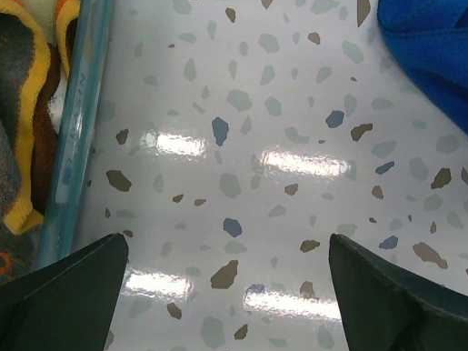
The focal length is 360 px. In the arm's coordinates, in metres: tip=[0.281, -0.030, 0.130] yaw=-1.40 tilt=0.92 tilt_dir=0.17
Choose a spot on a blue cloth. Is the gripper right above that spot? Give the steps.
Blue cloth: pixel (454, 20)
Spot straight below the gripper: (230, 227)
Gap right in the image ~ 0.155 m
Gap up in the image ~ 0.145 m
Image right, in the arm's axes = (cos(yaw), sin(yaw)) = (cos(-1.40), sin(-1.40)) = (0.170, -0.985)
Image up, in the arm's axes = (-sin(yaw), cos(yaw)) = (0.985, 0.170)
Move = gap right * image right + gap up * image up = 0.155 * (0.170, -0.985) + 0.145 * (0.985, 0.170) = (0.169, -0.128) m
Goal = tip + move = (0.281, -0.030) + (0.169, -0.128) = (0.450, -0.158) m
Length of the move = sqrt(0.169**2 + (-0.128)**2) = 0.212 m
Lined up (within 0.02 m)? 0.212 >= 0.02, so no
